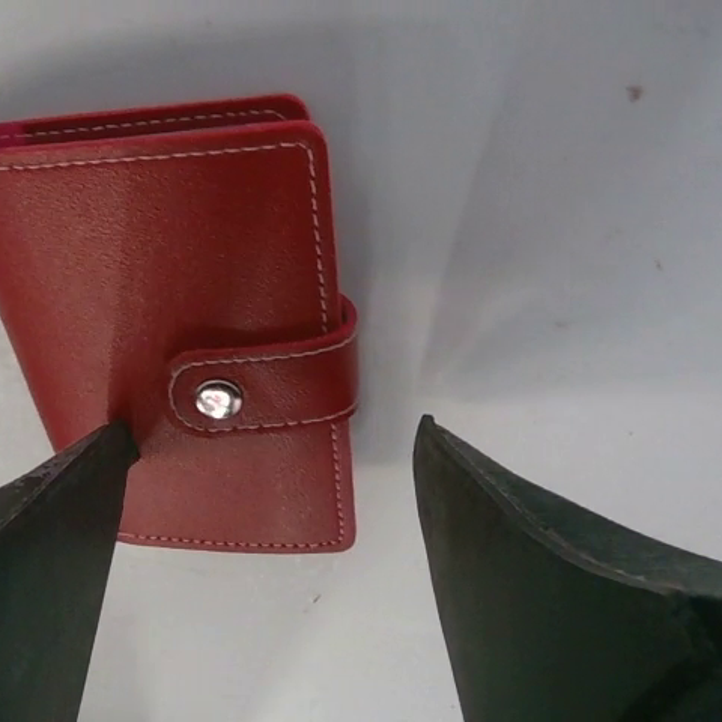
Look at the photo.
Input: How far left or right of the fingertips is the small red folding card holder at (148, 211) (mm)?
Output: 21 mm to the left
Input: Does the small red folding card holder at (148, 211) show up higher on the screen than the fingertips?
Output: yes
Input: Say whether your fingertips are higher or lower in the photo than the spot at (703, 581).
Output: higher
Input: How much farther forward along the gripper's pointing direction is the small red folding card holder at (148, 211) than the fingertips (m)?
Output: 0.014 m
